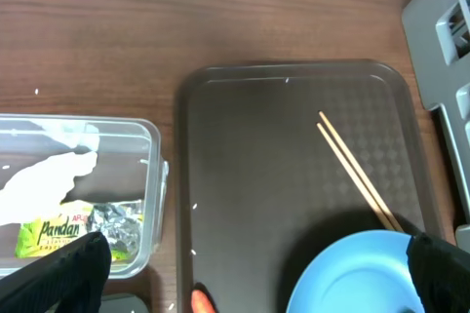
### Suppose a robot drags the napkin located at x=35, y=181 a little to the right. Relative to the image, is that away from the centre or toward the centre?
[a] toward the centre [b] away from the centre
a

### If the camera image were mistakenly flipped horizontally, would the wrapper located at x=55, y=235 appear to the right or left of the gripper?
[a] right [b] left
a

### Suppose someone nudged the wrapper located at x=55, y=235 closer to the gripper. In the camera's view, would it shift left or right?
[a] left [b] right
b

